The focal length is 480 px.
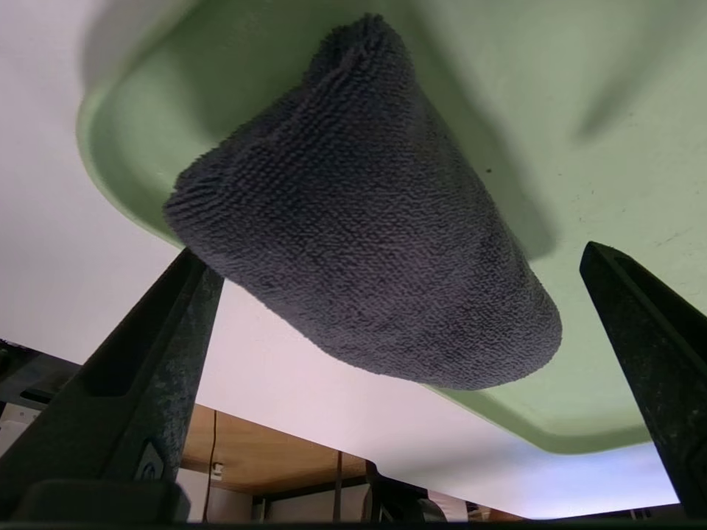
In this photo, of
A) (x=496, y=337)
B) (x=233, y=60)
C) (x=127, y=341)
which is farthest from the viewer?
(x=496, y=337)

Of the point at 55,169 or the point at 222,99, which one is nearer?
the point at 222,99

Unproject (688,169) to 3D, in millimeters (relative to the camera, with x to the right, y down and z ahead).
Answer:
(107, -31, 148)

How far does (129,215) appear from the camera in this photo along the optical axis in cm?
13.7

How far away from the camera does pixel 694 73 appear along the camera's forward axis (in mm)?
121

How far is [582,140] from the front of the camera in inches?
5.39

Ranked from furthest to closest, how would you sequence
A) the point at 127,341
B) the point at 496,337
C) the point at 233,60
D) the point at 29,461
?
the point at 496,337 → the point at 233,60 → the point at 127,341 → the point at 29,461

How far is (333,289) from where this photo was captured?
0.350ft

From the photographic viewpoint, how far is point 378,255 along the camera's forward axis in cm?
10.3

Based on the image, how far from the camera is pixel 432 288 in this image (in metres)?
0.115

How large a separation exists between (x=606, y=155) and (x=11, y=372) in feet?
1.618

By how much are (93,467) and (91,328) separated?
0.578 feet

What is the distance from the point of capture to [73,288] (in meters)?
0.193

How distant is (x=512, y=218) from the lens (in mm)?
163

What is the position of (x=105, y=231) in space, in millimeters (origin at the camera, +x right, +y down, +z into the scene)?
(-86, -12, 166)

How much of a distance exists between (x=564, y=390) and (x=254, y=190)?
271 mm

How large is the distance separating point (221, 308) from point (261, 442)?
3.063m

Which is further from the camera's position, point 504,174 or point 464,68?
point 504,174

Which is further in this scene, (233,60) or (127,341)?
(233,60)

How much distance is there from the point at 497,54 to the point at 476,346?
79 millimetres

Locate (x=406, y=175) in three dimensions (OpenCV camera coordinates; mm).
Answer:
(11, -18, 97)

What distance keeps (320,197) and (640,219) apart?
0.432ft

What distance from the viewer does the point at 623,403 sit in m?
0.318
